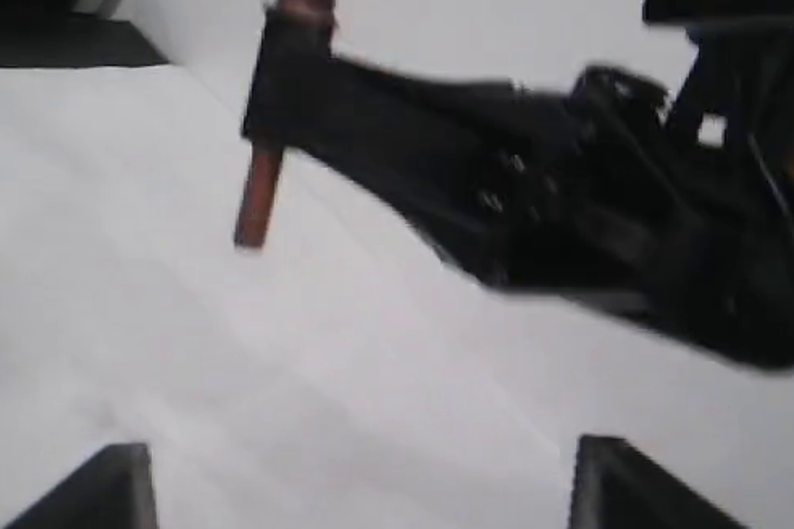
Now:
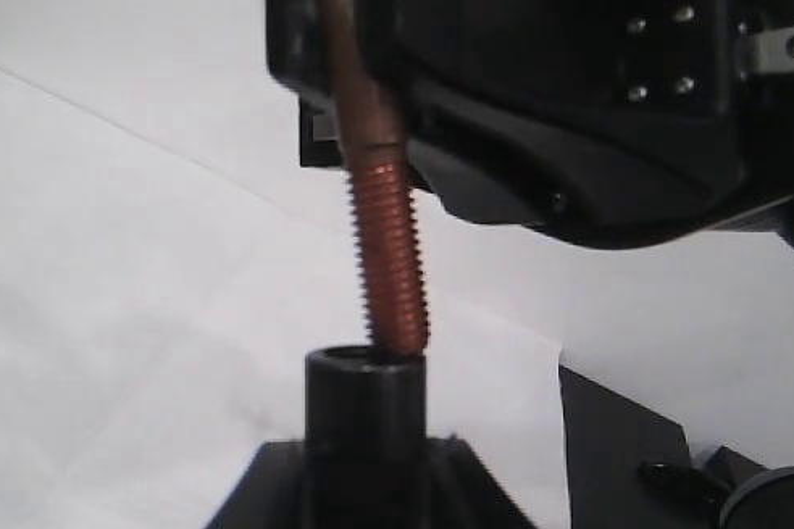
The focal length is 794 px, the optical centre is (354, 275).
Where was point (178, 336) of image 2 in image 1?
[288, 360]
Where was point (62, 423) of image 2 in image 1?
[185, 401]
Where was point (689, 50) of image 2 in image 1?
moved
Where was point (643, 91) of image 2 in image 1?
moved
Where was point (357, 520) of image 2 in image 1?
moved
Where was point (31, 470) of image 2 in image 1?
[155, 432]
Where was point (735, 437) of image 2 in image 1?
out of view
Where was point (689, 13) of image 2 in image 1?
moved
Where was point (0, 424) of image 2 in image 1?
[139, 384]
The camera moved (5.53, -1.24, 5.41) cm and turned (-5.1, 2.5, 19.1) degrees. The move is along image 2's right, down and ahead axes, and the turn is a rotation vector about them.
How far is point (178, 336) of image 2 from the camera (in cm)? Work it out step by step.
Same point in image 1: (288, 360)
Lens distortion: small
Without the rotation = (288, 360) rotated by (5.1, -2.5, -19.1) degrees = (274, 313)
Parallax in x = 274 − 178 = 96 px
Pixels from centre = 274 − 354 = -80 px
Depth = (focal length × move right − pixels from centre × move ahead) / parallax = (794 × 5.53 − (-80) × 5.41) / 96 = (4390.82 − (-432.8)) / 96 = 4823.62 / 96 = 50.2 cm
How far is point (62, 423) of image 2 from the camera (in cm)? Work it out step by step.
Same point in image 1: (185, 401)
Lens distortion: small
Without the rotation = (185, 401) rotated by (5.1, -2.5, -19.1) degrees = (190, 385)
Parallax in x = 190 − 62 = 128 px
Pixels from centre = 190 − 354 = -164 px
Depth = (focal length × move right − pixels from centre × move ahead) / parallax = (794 × 5.53 − (-164) × 5.41) / 128 = (4390.82 − (-887.24)) / 128 = 5278.06 / 128 = 41.2 cm
